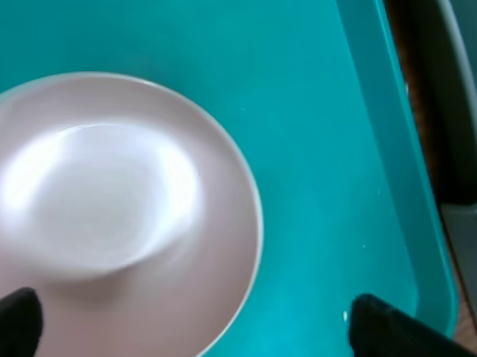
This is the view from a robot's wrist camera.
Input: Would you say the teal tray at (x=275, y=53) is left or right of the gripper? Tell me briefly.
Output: Aligning the TCP with the teal tray at (x=275, y=53) requires a shift to the right.
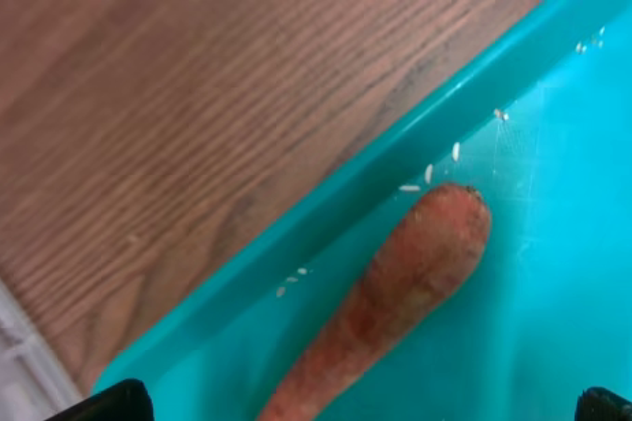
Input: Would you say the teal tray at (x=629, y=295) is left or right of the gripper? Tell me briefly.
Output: Aligning the TCP with the teal tray at (x=629, y=295) requires a shift to the right.
